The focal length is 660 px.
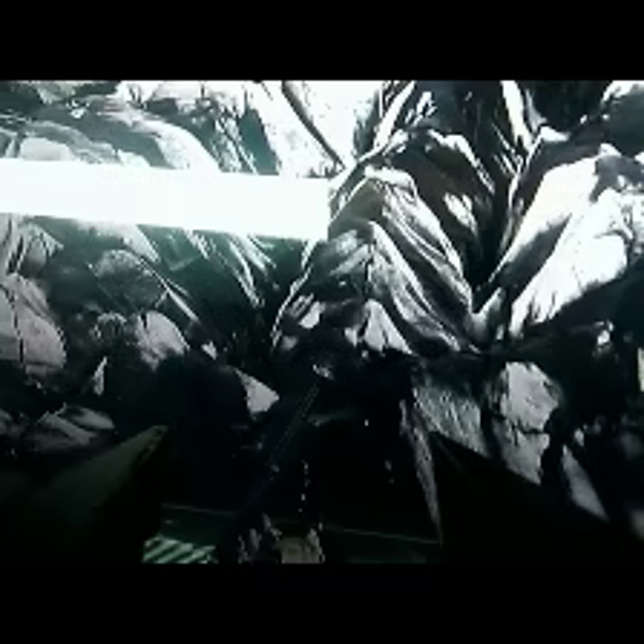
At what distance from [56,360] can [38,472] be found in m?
0.08

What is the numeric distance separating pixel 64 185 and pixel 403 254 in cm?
16.5

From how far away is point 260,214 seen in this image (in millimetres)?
296

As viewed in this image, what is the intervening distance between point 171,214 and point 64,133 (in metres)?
0.06

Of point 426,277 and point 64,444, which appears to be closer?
point 426,277

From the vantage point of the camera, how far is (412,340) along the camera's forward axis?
0.30m

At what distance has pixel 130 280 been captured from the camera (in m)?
0.33

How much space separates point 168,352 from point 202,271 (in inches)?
1.92

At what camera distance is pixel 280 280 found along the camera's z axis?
0.30m

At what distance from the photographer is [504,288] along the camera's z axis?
27.9 cm

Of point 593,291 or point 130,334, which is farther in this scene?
point 130,334

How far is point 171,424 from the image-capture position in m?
0.35

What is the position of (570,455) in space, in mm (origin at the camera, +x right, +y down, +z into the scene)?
(131, 44, 298)

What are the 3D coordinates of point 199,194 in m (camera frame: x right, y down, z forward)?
(-0.037, -0.074, 0.300)

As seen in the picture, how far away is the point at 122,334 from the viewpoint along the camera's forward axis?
0.34 metres

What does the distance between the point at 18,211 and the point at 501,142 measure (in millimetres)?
228

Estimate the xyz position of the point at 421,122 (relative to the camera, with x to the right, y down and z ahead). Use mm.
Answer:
(56, -94, 263)

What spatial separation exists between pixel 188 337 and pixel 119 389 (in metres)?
0.05

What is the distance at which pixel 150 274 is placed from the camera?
1.059ft

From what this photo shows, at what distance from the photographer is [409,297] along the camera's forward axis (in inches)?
11.46
